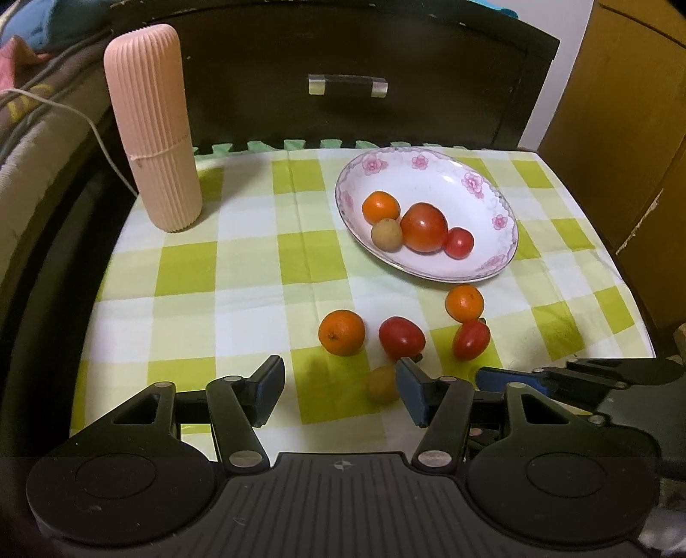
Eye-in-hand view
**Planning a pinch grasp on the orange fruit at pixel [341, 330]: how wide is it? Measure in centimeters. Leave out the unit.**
3.2

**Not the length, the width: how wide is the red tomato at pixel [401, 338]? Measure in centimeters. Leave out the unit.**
2.9

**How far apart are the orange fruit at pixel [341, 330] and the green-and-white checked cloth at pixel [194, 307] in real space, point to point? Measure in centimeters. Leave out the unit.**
12.2

